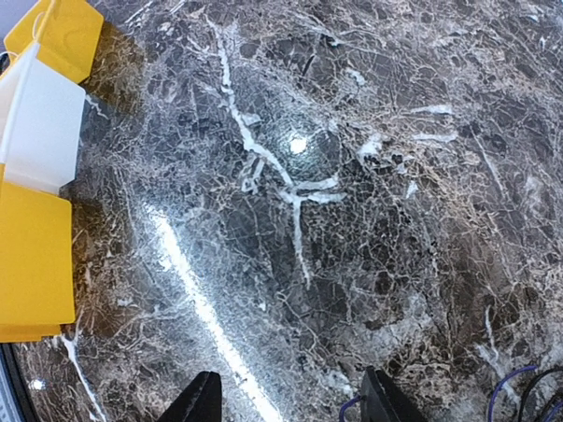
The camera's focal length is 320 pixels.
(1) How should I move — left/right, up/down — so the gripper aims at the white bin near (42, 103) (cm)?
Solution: left 21.0 / up 9.3
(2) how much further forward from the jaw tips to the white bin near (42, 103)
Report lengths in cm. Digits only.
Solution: 16.2
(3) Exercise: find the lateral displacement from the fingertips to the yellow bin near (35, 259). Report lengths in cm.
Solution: left 18.6
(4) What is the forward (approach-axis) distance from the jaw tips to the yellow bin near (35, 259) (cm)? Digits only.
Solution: 9.0
